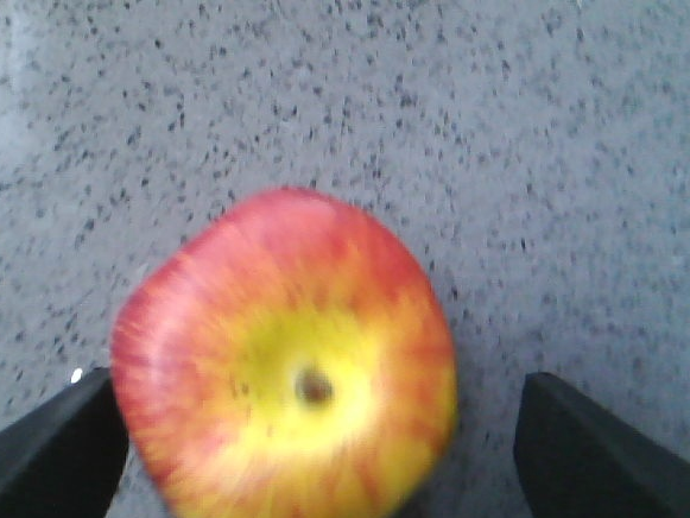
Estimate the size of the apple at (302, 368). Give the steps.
Physical size ≈ 6.9 cm
Edge pixels: (155, 484), (424, 273)
Size in the image = √((424 - 155)² + (484 - 273)²) = 342 px
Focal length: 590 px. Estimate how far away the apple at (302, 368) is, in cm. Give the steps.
Distance = focal length × physical size / size in the image = 590 × 6.9 / 342 = 11.9 cm
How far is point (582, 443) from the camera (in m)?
0.09
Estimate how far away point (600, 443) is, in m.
0.09
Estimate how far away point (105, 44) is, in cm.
17.3
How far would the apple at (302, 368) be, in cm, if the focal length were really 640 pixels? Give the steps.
Distance = focal length × physical size / size in the image = 640 × 6.9 / 342 = 12.9 cm
